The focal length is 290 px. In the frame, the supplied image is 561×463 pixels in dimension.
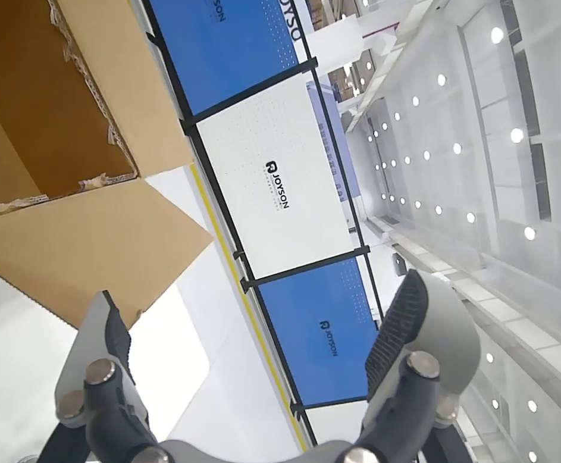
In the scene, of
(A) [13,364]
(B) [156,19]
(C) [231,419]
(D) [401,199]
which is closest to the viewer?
(A) [13,364]

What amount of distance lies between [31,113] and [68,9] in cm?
13.4

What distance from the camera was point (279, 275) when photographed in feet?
8.707

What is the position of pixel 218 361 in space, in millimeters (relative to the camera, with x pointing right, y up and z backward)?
(-396, -834, -1737)

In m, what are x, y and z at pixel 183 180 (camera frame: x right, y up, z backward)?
(-0.698, 0.342, -2.079)

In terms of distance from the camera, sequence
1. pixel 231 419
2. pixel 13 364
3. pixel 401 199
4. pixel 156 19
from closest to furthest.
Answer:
pixel 13 364 < pixel 231 419 < pixel 156 19 < pixel 401 199

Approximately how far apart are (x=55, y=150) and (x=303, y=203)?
86.28 inches

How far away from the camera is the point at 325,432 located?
2.872 metres

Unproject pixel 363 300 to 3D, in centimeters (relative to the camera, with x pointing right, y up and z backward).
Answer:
(73.4, -64.1, -255.2)

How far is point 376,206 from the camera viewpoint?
752.3 centimetres

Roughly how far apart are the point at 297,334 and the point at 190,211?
61.37 inches

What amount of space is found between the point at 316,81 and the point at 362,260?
1.484 meters

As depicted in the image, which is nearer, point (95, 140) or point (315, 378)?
point (95, 140)

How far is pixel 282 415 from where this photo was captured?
2390mm

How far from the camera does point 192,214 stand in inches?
80.70

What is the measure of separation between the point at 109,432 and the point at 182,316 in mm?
568

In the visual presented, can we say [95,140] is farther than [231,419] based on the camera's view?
No

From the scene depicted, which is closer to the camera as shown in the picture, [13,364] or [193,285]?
[13,364]

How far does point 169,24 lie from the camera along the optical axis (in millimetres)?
2405

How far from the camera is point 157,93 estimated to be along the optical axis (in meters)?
0.424

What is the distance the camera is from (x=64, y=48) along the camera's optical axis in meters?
0.333

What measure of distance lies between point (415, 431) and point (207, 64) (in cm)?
280.6

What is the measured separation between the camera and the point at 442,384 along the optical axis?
77 millimetres
